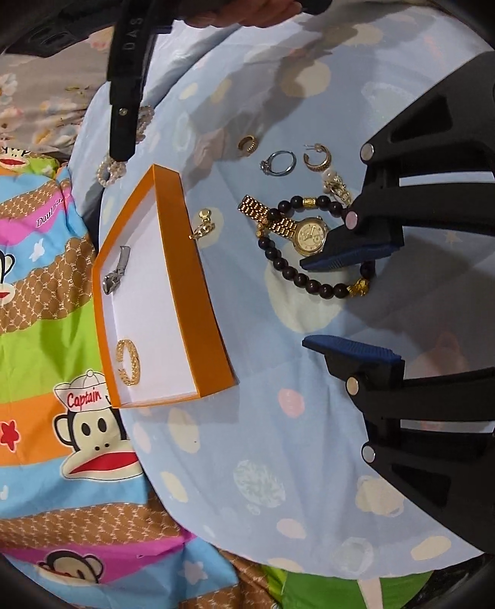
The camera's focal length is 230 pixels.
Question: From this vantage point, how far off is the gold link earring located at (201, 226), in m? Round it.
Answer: It's roughly 0.17m from the lens.

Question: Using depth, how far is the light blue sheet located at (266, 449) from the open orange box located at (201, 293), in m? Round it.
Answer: ~0.12m

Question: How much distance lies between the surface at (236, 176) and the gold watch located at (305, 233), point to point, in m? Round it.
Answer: About 0.08m.

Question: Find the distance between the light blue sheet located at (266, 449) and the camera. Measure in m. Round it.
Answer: Somewhere near 0.14m.

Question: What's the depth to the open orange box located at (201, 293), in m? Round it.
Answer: It's 0.17m away.

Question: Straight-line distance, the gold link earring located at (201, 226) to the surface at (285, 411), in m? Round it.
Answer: I get 0.15m.

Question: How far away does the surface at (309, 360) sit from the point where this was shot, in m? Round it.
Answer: That's 0.12m.

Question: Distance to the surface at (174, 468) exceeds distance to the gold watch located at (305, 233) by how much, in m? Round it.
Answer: Approximately 0.09m.

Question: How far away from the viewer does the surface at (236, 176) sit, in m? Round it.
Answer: Depth: 0.16m.

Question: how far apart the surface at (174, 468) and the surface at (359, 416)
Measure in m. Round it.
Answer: Best guess: 0.23m.

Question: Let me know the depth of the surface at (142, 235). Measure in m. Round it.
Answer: About 0.24m from the camera.

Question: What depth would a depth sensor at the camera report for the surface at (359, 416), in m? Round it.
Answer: The camera is 0.11m from the surface at (359, 416).

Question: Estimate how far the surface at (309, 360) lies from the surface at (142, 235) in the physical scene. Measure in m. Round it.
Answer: 0.23m or so.

